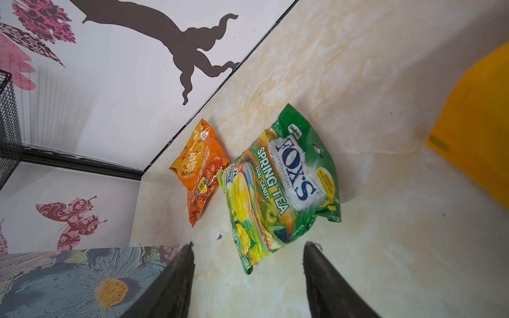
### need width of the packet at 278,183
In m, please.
About 0.129 m.

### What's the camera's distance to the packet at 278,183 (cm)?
That's 18.2 cm.

